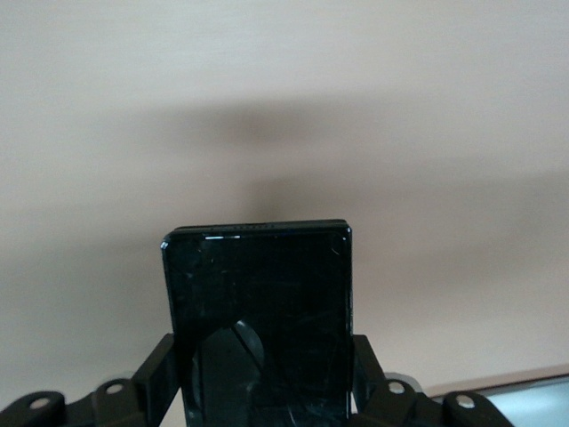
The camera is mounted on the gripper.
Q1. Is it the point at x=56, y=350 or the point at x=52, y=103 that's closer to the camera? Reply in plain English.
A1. Going with the point at x=52, y=103.

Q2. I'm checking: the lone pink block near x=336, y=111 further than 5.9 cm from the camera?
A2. I can't see the lone pink block here.

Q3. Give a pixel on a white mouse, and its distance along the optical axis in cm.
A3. No white mouse in view, so I can't say.

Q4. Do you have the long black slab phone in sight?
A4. yes

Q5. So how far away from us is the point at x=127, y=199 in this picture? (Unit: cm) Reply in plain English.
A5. 25.4 cm from the camera.

